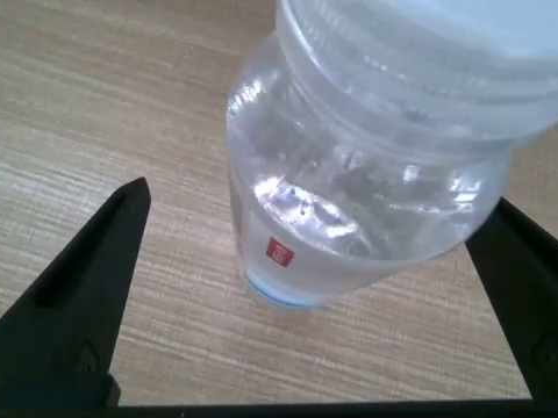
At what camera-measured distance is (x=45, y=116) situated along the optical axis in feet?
0.75

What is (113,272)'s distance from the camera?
0.09 m

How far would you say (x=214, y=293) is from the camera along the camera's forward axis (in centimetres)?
19.6

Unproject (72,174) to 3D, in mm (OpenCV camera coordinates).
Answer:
(-121, -20, 216)

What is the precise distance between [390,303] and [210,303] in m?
0.10

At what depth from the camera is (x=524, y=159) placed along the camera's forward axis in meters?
0.24

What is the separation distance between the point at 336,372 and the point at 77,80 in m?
0.24

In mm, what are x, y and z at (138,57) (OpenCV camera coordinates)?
(-95, -103, 252)

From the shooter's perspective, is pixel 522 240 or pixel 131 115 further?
pixel 131 115

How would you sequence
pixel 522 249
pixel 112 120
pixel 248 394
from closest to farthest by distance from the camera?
pixel 522 249, pixel 248 394, pixel 112 120

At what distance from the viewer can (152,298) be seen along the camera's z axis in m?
0.19

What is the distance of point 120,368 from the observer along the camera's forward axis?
7.07 inches

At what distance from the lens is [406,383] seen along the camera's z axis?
187 mm

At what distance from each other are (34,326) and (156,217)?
0.15 m

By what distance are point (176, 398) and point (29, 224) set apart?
0.12 metres

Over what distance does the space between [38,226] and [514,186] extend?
0.902 feet

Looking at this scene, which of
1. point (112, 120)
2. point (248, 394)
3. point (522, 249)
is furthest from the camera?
point (112, 120)

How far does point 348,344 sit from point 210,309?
0.07 metres

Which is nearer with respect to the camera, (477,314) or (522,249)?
(522,249)

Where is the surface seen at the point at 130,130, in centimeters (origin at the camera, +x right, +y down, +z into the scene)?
(-9.2, -4.8, 23.0)

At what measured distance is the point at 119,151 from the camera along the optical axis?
0.22 m

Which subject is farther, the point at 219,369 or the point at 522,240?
the point at 219,369

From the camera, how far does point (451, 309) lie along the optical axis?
0.21 m
